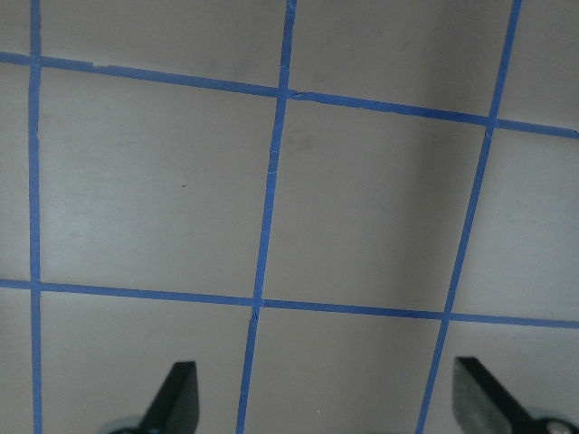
deeper of the spot at (225, 23) and the spot at (327, 311): spot at (327, 311)
estimated 3D distance, the spot at (264, 256) to the spot at (64, 295) (m): 0.227
the spot at (327, 311) ↔ the spot at (358, 74) distance (m): 0.273
